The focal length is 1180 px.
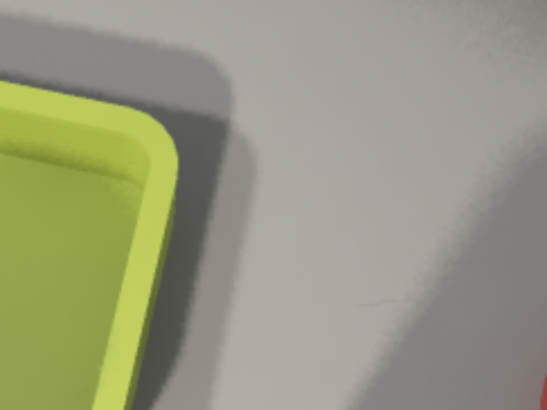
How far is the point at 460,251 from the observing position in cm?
33.2

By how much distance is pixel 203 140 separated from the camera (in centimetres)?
33.5

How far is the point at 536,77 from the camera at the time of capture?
35.2cm

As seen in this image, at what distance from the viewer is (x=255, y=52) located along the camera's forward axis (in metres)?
0.346

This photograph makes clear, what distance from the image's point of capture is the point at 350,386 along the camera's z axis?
316mm

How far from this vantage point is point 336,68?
1.137 feet

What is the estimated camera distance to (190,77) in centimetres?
34.1

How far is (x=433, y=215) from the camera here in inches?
13.16
